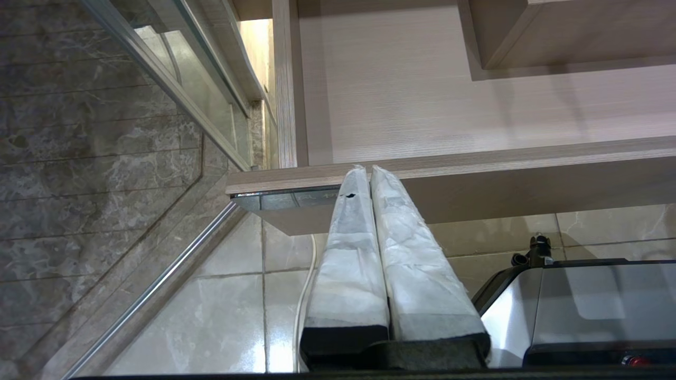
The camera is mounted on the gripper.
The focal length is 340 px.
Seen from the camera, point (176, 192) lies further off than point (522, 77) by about 18.0 cm.
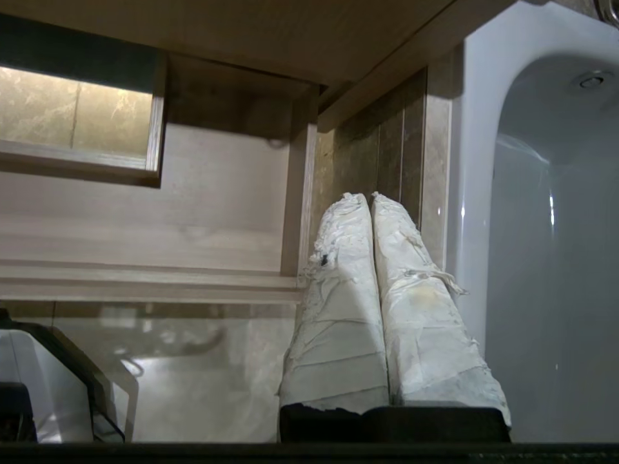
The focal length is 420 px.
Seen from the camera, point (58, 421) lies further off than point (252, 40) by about 20.9 cm.
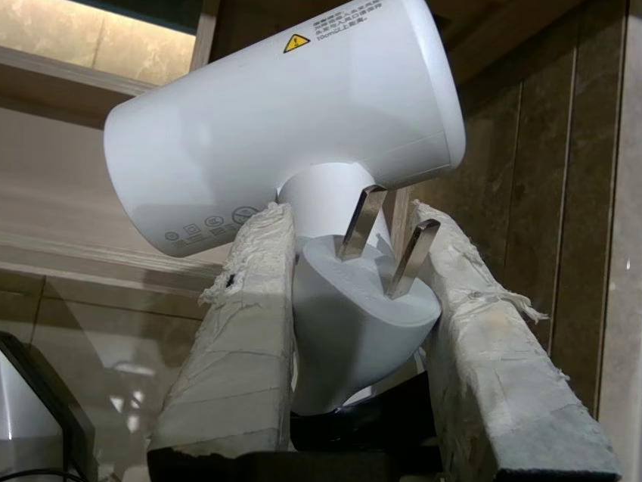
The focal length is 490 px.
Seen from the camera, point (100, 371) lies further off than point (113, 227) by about 23.6 cm.
